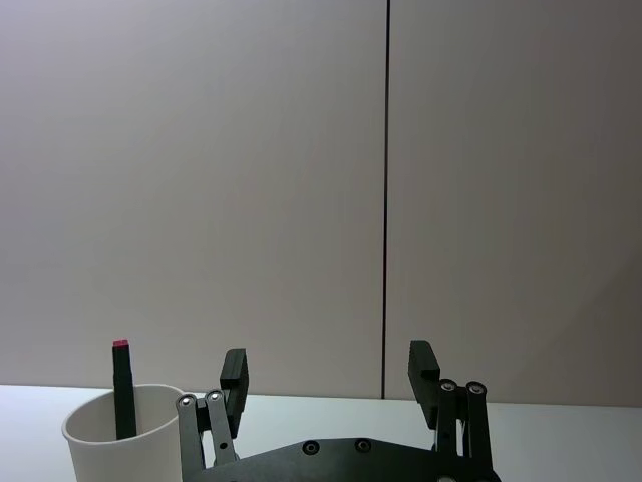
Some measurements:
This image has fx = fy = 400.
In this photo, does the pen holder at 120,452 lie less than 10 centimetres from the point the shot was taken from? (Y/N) N
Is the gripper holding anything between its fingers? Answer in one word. No
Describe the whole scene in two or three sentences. A black two-fingered gripper reaches in from the bottom of the view, with its jaws open over a white surface. To the left is a white cup with a dark, stick-like object with a red tip standing in it. Behind them is a plain pale panel surface with a thin dark vertical line running down it.
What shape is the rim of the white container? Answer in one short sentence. The rim is round.
